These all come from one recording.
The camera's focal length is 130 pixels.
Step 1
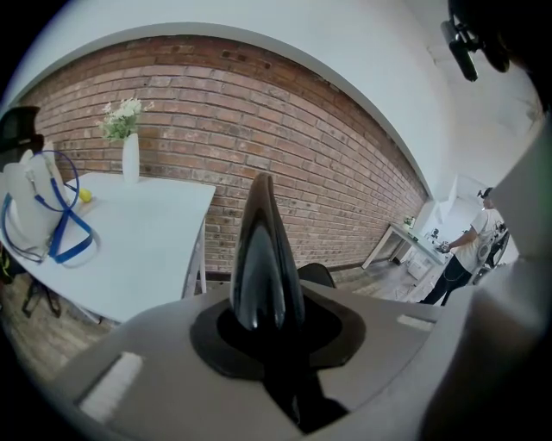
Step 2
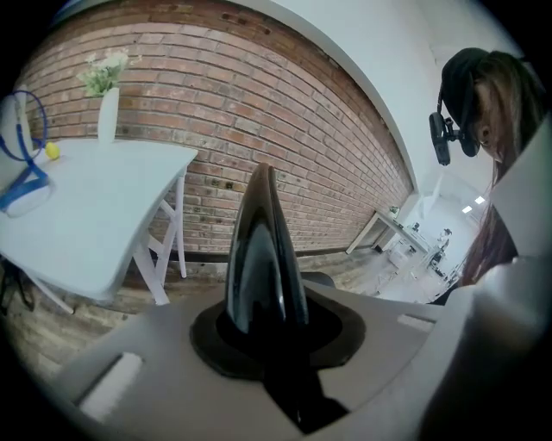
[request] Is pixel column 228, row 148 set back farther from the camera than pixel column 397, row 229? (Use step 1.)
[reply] No
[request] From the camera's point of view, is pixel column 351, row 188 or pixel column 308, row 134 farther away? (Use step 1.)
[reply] pixel column 351, row 188
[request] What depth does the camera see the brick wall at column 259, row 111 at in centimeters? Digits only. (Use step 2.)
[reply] 47.2
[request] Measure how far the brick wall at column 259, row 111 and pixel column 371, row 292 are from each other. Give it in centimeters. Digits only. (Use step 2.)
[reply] 190.3
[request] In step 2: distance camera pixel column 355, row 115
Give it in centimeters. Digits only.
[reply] 61.2
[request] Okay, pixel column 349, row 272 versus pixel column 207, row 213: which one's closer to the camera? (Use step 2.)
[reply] pixel column 207, row 213
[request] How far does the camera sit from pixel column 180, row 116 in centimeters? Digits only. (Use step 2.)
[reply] 36.7
